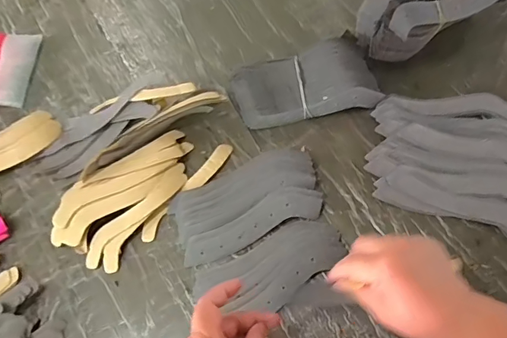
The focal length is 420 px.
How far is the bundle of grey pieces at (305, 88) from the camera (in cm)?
51.8
